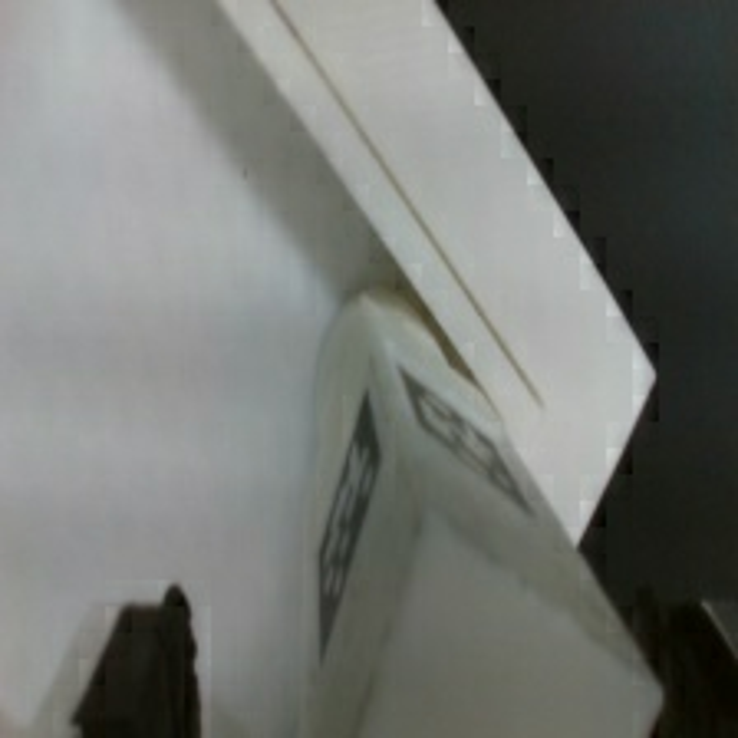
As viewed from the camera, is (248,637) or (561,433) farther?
(248,637)

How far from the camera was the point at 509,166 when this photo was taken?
4.44 inches

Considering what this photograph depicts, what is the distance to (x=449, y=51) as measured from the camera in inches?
4.24

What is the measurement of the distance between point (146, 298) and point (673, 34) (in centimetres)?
14.7

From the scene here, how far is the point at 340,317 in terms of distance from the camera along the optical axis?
0.133 meters

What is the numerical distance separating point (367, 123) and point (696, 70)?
0.328 ft

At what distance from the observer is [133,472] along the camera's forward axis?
0.140 m

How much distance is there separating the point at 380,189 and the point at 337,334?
0.085 ft

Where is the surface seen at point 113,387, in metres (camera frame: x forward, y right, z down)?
(0.136, -0.068, 0.004)

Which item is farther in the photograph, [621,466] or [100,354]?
[621,466]

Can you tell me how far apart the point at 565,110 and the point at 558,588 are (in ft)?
0.329

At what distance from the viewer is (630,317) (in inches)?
6.02

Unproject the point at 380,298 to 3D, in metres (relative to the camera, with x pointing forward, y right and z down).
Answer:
(0.127, 0.002, -0.009)

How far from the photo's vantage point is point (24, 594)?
0.140 m

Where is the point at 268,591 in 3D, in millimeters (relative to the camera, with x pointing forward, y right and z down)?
(149, -30, 37)

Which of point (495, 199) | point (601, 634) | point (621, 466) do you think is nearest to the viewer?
point (601, 634)

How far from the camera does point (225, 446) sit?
5.58 inches

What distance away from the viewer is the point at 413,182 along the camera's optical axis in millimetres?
111

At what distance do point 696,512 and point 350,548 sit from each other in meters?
0.141

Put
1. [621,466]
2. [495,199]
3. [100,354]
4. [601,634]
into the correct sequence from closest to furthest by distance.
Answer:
[601,634] → [495,199] → [100,354] → [621,466]

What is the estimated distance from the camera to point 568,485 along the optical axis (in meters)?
0.126

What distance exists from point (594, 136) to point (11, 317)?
155mm

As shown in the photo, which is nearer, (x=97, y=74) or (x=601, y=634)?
(x=601, y=634)
